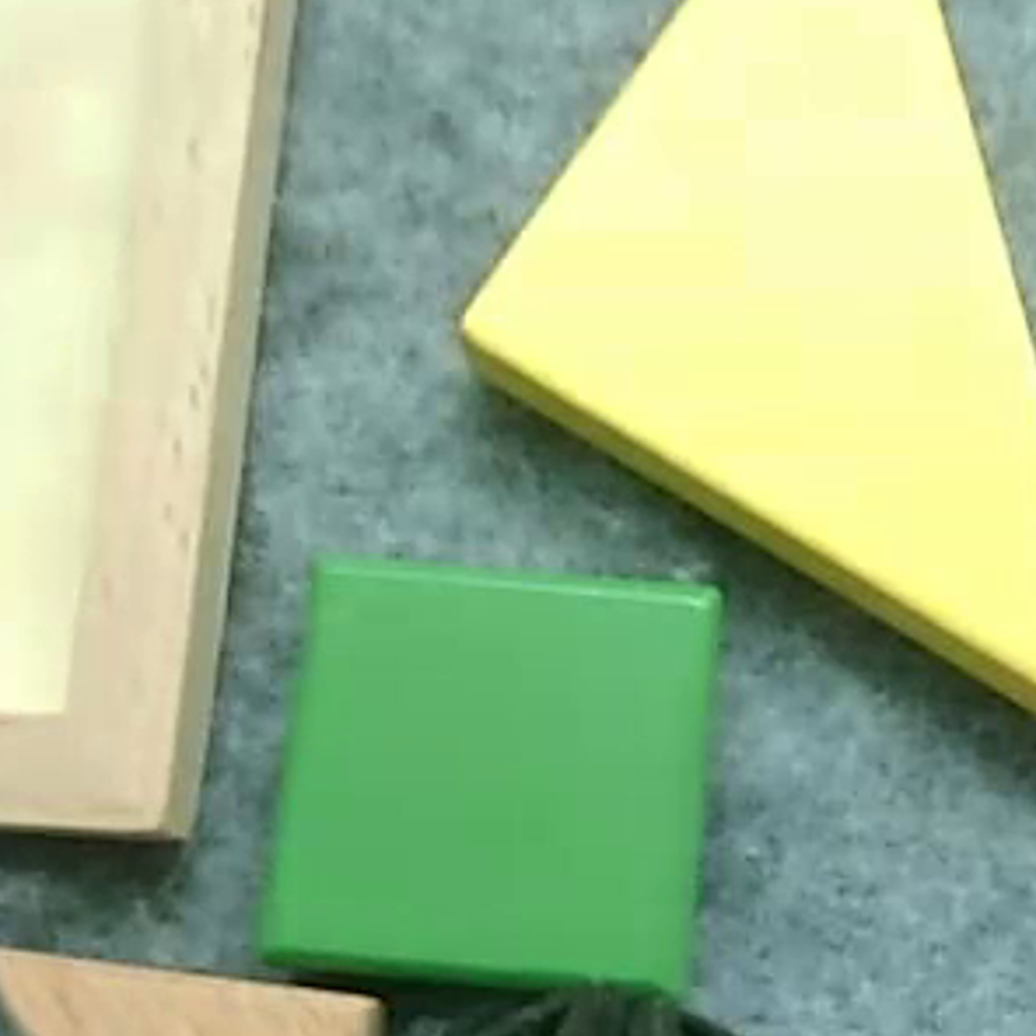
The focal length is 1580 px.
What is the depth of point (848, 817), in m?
0.14
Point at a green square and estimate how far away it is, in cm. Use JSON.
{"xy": [491, 813], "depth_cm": 13.0}
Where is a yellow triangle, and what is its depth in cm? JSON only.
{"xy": [754, 295], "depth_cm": 13.9}
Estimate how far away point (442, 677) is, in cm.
13.2
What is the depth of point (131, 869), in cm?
14.0
